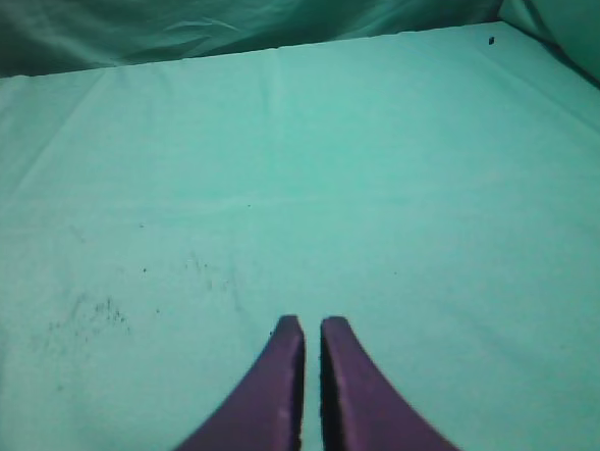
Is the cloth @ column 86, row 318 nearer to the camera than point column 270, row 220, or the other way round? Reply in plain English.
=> Between the cloth @ column 86, row 318 and point column 270, row 220, the nearer to the camera turns out to be the cloth @ column 86, row 318.
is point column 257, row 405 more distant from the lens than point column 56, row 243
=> No.
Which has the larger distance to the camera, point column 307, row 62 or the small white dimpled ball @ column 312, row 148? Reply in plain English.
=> I can't find the small white dimpled ball in this picture.
